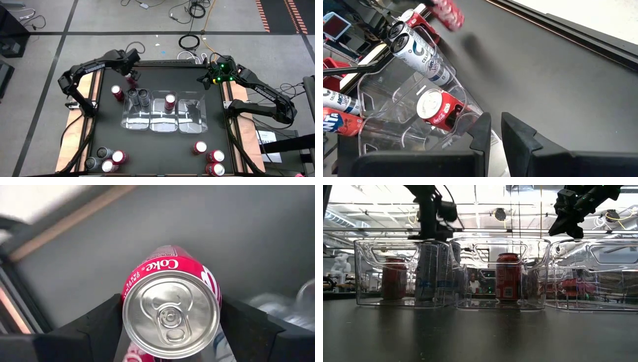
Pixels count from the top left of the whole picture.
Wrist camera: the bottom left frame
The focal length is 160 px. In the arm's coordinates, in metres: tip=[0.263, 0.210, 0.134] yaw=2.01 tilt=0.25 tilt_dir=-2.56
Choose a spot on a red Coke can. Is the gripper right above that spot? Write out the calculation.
Red Coke can: at (169, 313)
Going straight down, the gripper lands at: (173, 303)
Gap right in the image ≈ -0.003 m
Gap up in the image ≈ -0.001 m
Image right, in the arm's axes = (cos(yaw), sin(yaw)) = (cos(2.01), sin(2.01)) = (-0.425, 0.905)
Image up, in the arm's axes = (-sin(yaw), cos(yaw)) = (-0.905, -0.425)
Move = gap right * image right + gap up * image up = -0.003 * (-0.425, 0.905) + (-0.001) * (-0.905, -0.425) = (0.002, -0.002) m
New position = tip + move = (0.263, 0.210) + (0.002, -0.002) = (0.265, 0.208) m
Length of the move = sqrt(0.002^2 + (-0.002)^2) = 0.003 m
Lined up (within 0.02 m)? 0.003 < 0.02, so yes
